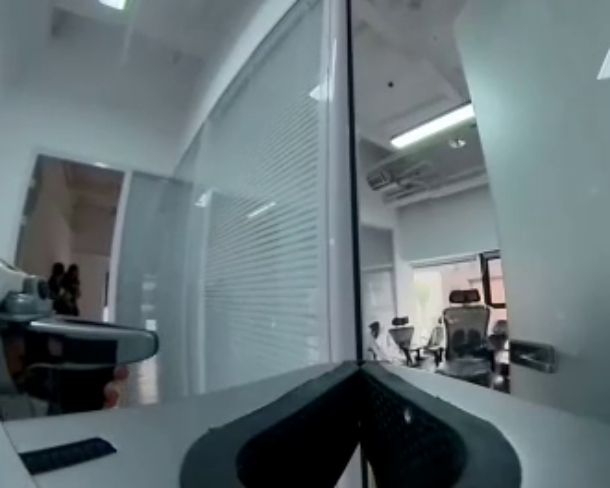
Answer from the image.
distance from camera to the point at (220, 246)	110.4 centimeters
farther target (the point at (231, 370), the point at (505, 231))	the point at (231, 370)
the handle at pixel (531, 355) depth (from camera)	57.7 centimeters
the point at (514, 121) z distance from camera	60.9 centimeters
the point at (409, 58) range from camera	237.5 centimeters
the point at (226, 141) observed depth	123.2 centimeters
